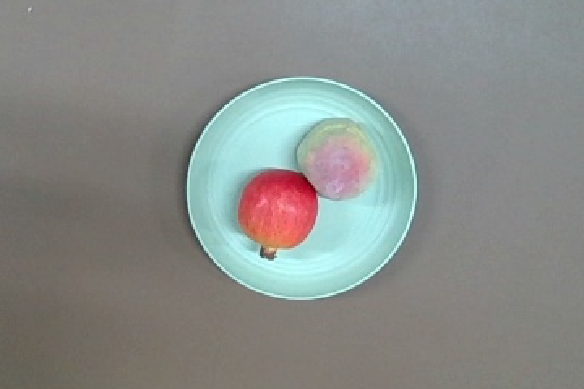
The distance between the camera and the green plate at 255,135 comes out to 0.635 metres.
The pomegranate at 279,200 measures 0.077 metres across.
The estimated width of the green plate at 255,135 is 0.228 metres.
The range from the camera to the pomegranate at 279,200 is 0.583 metres.
